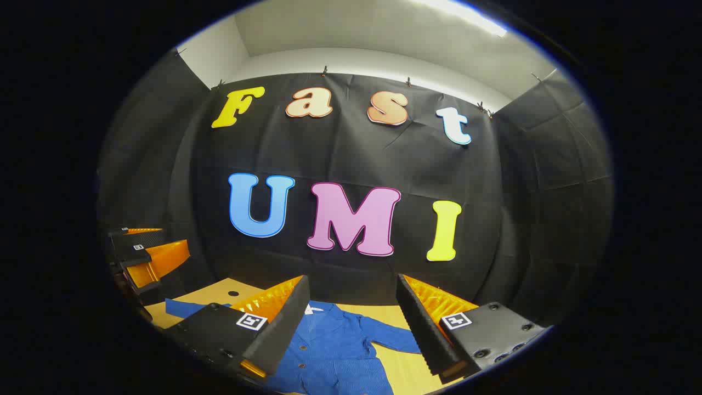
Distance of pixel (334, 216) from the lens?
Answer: 29.7 centimetres.
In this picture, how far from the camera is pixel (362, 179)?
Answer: 30.9 centimetres.
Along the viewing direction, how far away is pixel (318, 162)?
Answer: 30.8 centimetres.
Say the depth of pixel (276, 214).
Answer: 29.3 centimetres.
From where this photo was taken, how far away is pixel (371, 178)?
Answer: 31.0 centimetres.
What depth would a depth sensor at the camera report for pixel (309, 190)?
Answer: 30.1 centimetres.
